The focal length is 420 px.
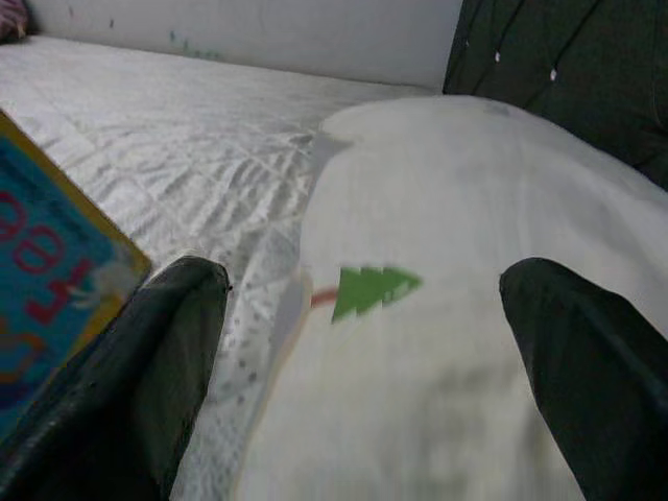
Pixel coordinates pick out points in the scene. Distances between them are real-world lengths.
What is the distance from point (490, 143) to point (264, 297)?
0.241 metres

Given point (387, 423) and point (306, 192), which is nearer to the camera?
point (387, 423)

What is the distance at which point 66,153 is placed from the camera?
618 mm

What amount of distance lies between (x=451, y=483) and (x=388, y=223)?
150mm

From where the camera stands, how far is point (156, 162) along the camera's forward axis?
2.072 feet

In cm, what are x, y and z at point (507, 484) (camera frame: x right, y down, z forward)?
(5.9, 8.1, 14.4)

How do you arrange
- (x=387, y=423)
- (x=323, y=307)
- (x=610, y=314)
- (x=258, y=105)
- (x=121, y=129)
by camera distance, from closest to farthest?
1. (x=610, y=314)
2. (x=387, y=423)
3. (x=323, y=307)
4. (x=121, y=129)
5. (x=258, y=105)

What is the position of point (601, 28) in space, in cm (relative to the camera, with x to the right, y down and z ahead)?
(32.3, -26.2, 51.3)

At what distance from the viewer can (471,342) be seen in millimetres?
177

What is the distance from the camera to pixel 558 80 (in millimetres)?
594

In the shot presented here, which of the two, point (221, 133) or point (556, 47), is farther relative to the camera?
point (221, 133)

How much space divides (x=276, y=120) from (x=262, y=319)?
58.8 centimetres

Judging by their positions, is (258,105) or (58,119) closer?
(58,119)

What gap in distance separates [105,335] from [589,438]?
0.081 m

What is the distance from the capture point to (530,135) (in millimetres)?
327

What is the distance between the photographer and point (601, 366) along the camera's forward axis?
68mm

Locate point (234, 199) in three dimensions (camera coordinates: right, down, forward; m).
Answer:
(-0.132, -0.062, 0.566)

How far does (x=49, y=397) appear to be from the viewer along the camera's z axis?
0.056 m

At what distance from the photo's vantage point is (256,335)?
0.365m

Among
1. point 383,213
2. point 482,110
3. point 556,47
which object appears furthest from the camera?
point 556,47

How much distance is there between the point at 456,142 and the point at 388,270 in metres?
0.148

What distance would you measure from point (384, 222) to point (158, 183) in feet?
1.377

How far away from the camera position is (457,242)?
22.6 centimetres
